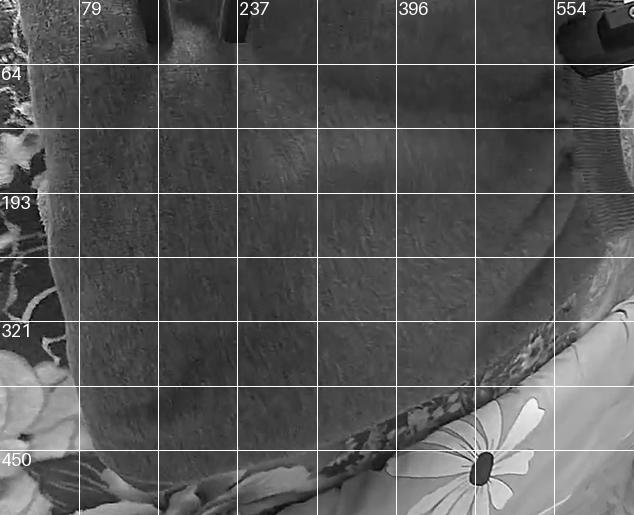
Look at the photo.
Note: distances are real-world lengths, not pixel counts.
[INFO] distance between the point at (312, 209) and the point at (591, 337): 572 millimeters.
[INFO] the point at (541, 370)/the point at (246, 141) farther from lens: The point at (541, 370).
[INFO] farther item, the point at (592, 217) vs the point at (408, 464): The point at (408, 464).
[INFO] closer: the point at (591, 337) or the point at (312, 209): The point at (312, 209).
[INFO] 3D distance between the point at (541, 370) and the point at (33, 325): 518 millimeters.
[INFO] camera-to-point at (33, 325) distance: 244 millimeters.
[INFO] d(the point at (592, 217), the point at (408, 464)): 320 millimeters.
